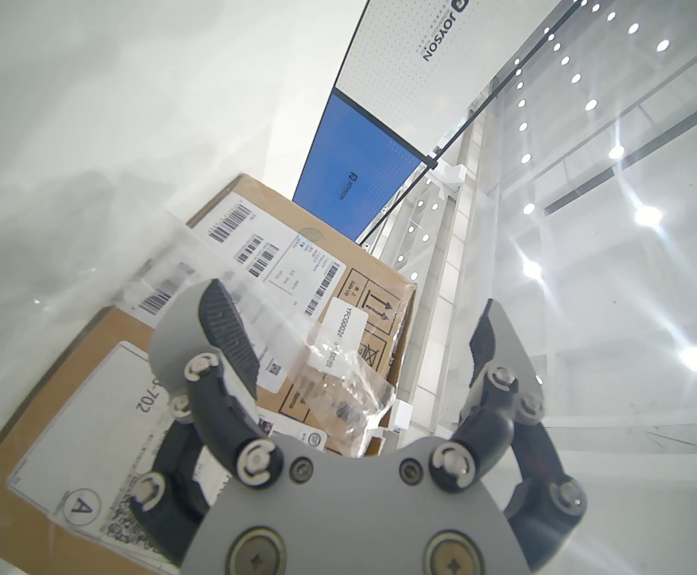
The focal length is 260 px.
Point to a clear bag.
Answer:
(348, 381)

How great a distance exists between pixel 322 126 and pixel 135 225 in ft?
8.48

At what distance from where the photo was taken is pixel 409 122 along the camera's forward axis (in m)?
2.03

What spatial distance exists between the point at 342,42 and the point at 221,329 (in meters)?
0.24

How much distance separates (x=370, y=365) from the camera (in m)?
0.17

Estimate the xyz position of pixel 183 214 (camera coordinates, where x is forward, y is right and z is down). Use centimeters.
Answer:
(14.6, -10.0, -4.2)

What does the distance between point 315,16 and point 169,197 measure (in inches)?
5.32

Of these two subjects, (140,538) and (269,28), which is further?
(269,28)

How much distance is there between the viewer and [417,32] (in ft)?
5.19

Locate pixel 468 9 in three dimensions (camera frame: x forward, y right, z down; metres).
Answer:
(1.404, 0.657, -1.646)

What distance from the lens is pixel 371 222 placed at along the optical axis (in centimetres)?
296.2

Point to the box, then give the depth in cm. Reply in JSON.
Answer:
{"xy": [381, 305], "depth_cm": 19.0}

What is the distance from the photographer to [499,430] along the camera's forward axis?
6.8 cm

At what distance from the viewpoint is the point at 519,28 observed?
138.9cm

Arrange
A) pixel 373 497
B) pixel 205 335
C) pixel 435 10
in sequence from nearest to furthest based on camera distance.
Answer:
pixel 373 497 < pixel 205 335 < pixel 435 10

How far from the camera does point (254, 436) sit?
68 mm

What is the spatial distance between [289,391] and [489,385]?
0.10 m

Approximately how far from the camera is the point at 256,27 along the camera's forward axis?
0.357 ft
